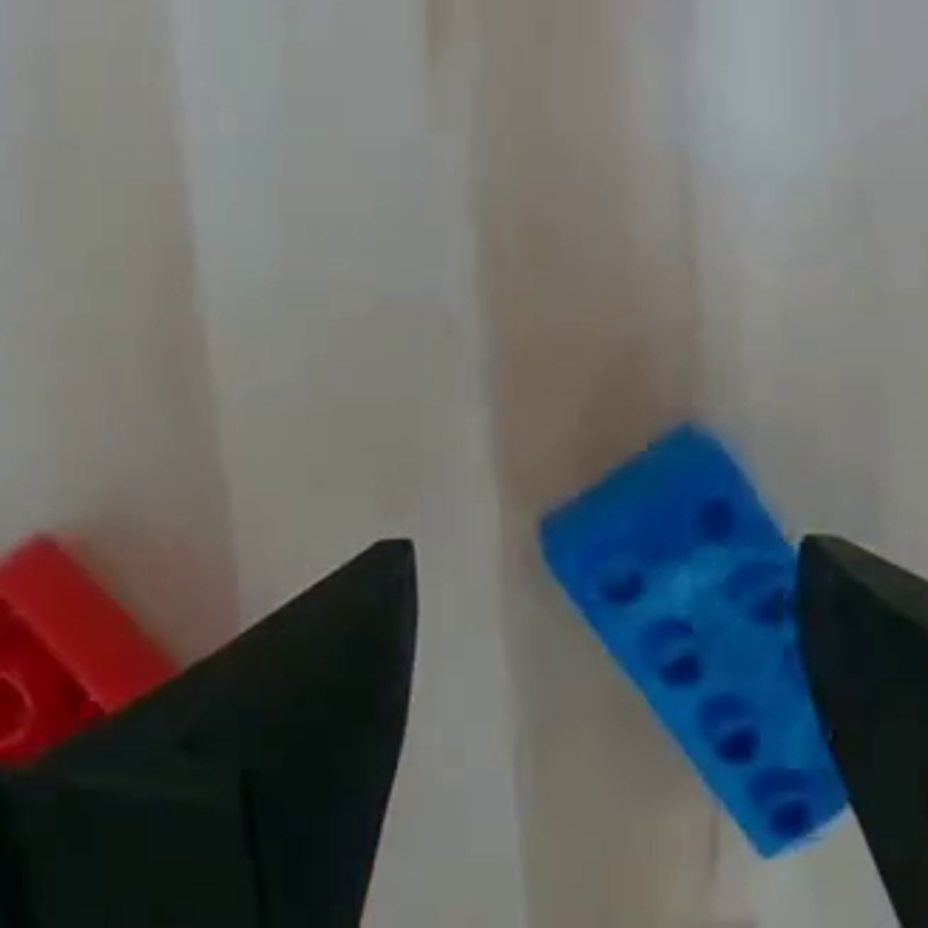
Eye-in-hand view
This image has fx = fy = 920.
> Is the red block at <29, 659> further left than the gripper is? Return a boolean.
True
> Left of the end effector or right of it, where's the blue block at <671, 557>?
Right
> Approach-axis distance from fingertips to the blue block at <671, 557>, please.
2.6 centimetres
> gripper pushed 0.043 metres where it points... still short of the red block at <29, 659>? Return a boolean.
False
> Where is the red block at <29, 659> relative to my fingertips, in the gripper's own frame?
Left 8.4 centimetres, then down 2.6 centimetres, then forward 1.8 centimetres
